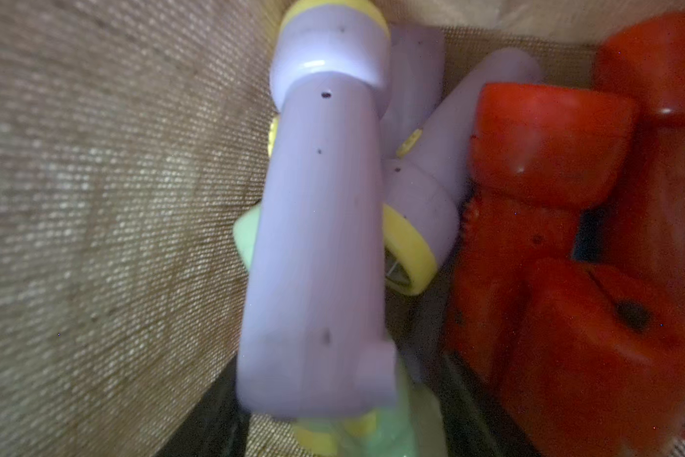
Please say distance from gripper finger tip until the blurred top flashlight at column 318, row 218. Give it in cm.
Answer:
4.6
